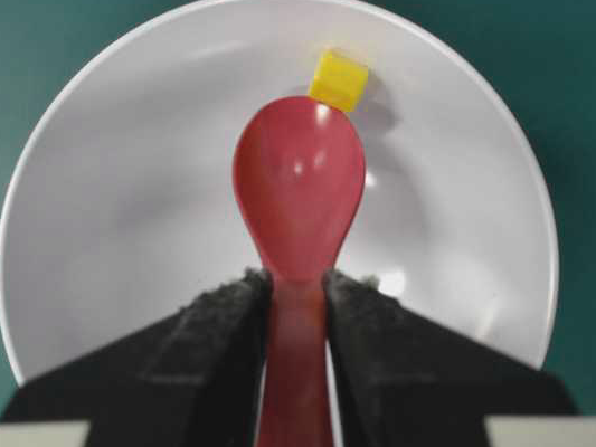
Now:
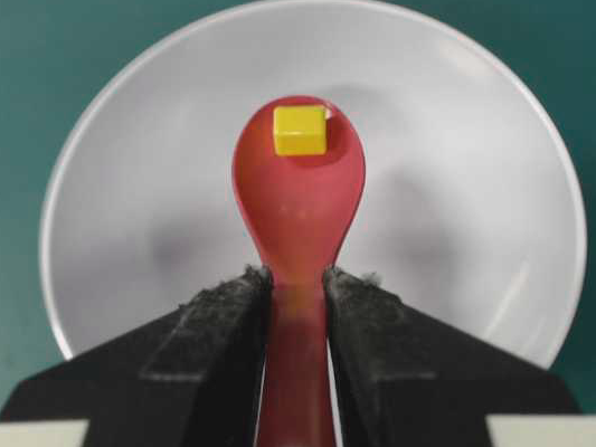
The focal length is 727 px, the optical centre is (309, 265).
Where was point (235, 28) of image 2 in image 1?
[202, 19]
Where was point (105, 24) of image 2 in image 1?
out of view
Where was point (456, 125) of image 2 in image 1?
[438, 130]
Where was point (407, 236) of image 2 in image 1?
[378, 227]
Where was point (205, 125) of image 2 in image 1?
[170, 108]
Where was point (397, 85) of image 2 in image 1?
[379, 79]
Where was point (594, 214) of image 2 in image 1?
[571, 214]
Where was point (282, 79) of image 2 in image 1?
[254, 63]
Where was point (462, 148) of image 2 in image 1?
[442, 151]
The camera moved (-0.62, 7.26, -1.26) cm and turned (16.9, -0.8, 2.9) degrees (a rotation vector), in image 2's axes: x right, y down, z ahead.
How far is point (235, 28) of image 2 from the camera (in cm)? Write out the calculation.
Match in image 1: (202, 19)
Lens distortion: small
Without the rotation = (202, 19) rotated by (-16.9, 0.8, -2.9) degrees = (211, 247)
Shift in y = 247 − 28 = 219 px
Pixels from centre = 247 − 265 = -18 px
Depth = (focal length × move down − pixels from centre × move ahead) / shift = (727 × 7.26 − (-18) × (-1.26)) / 219 = (5278.02 − 22.68) / 219 = 5255.34 / 219 = 24.0 cm
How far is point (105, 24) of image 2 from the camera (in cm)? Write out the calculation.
Match in image 1: out of view, so can't triangulate
Depth ≈ 32.2 cm
